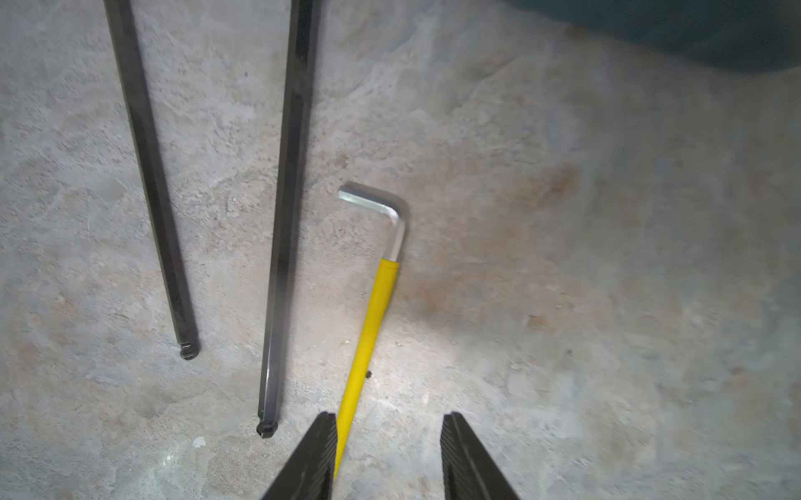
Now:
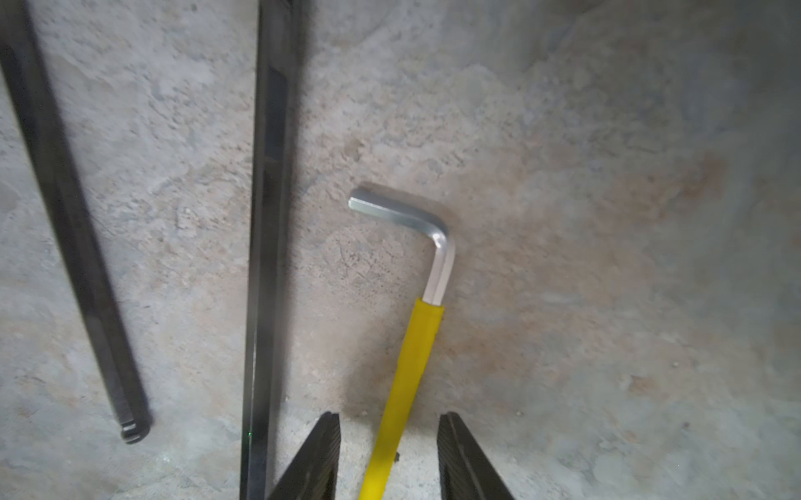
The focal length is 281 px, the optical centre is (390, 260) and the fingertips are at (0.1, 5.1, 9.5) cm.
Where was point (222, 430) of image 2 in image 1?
[248, 354]
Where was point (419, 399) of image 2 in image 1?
[385, 332]
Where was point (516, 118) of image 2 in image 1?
[444, 142]
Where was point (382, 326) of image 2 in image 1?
[360, 278]
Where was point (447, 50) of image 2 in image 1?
[400, 100]
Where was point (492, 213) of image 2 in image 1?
[430, 202]
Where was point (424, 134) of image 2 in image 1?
[386, 151]
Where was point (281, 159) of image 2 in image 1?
[296, 166]
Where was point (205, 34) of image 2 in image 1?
[252, 90]
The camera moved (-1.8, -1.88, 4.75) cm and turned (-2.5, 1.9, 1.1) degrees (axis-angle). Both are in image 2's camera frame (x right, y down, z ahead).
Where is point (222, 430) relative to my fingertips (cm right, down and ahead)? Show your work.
Same point in image 1: (248, 354)
Lens distortion: small
Without the rotation = (248, 354) rotated by (2.5, -1.9, -1.1) degrees = (240, 345)
Disparity in y = 345 - 430 = -85 px
Pixels from centre = 345 - 260 = 85 px
Depth = (focal length * move down - pixels from centre * move ahead) / disparity = (281 * (-1.88) - 85 * 4.75) / (-85) = (-528.28 - 403.75) / (-85) = -932.03 / (-85) = 11.0 cm
Right of the camera ~ -6.6 cm
Down from the camera ~ 6.2 cm
Offset = (right, down, depth) - fingertips = (-6.6, 6.2, 11.0) - (0.1, 5.1, 9.5) = (-6.7, 1.1, 1.5) cm
Would the fingertips close on that exact spot? no
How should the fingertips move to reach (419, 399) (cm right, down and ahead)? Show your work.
Same point in image 1: (385, 332)
Lens distortion: small
Without the rotation = (385, 332) rotated by (2.5, -1.9, -1.1) degrees = (377, 319)
Disparity in y = 319 - 399 = -80 px
Pixels from centre = 319 - 260 = 59 px
Depth = (focal length * move down - pixels from centre * move ahead) / disparity = (281 * (-1.88) - 59 * 4.75) / (-80) = (-528.28 - 280.25) / (-80) = -808.53 / (-80) = 10.1 cm
Right of the camera ~ 1.0 cm
Down from the camera ~ 4.7 cm
Offset = (right, down, depth) - fingertips = (1.0, 4.7, 10.1) - (0.1, 5.1, 9.5) = (0.9, -0.4, 0.6) cm
Would the fingertips close on that exact spot? maybe
